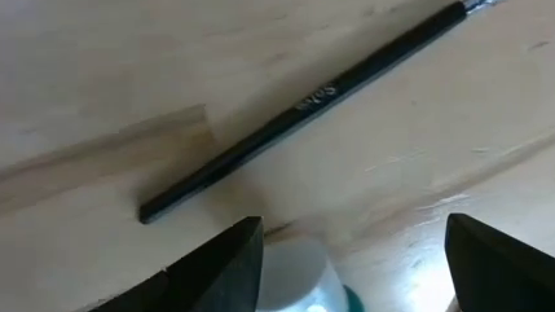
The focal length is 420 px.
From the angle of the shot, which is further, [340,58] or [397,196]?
[397,196]

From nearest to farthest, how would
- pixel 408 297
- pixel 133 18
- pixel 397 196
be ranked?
pixel 133 18 → pixel 397 196 → pixel 408 297

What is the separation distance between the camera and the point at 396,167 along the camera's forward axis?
0.13 metres

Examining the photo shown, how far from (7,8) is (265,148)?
0.06m

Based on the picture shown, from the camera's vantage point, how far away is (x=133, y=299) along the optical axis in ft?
0.22

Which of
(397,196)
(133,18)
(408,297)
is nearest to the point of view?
(133,18)

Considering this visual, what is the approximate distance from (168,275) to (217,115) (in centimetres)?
4.6

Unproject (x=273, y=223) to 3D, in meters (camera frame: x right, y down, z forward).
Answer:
(-0.001, 0.020, 0.126)

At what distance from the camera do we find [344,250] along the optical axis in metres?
0.14

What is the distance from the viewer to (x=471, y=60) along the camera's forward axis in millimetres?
127

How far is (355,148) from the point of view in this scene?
0.13m

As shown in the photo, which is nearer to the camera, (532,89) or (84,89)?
(84,89)

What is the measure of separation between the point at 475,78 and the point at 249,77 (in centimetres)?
7.4

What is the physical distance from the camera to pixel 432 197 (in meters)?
0.14

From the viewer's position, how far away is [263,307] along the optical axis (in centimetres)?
10.6

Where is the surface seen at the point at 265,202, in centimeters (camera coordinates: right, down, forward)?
(-0.3, 1.4, 12.3)

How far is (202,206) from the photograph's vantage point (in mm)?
117

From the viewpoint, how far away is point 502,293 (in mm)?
75

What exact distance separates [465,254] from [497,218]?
3.20 inches

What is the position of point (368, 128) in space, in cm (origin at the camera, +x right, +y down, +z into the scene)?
(2.7, -0.8, 12.5)

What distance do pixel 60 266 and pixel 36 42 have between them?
0.06 m

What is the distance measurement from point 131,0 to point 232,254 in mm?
58
